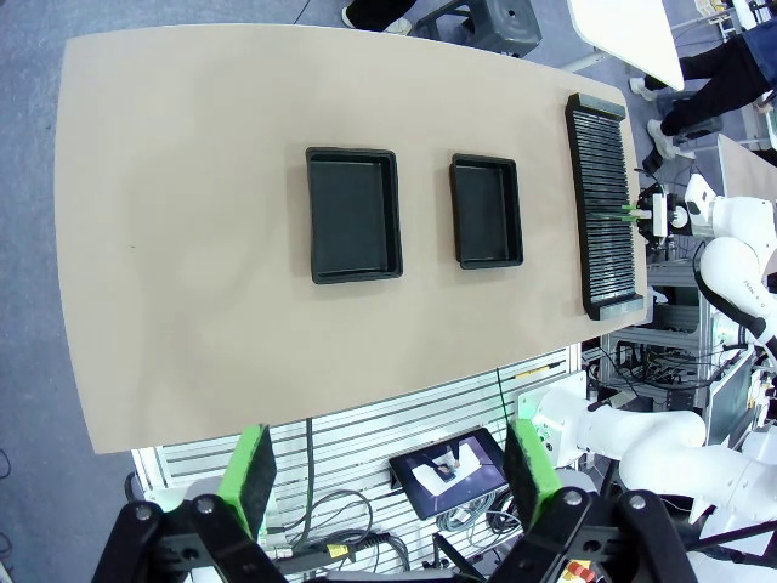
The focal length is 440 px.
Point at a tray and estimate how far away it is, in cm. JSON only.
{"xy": [355, 205], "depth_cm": 63.8}
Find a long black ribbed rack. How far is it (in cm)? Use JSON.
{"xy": [611, 296], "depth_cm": 88.3}
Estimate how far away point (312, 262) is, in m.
0.586
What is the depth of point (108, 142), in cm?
47.4
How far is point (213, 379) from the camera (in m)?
0.561
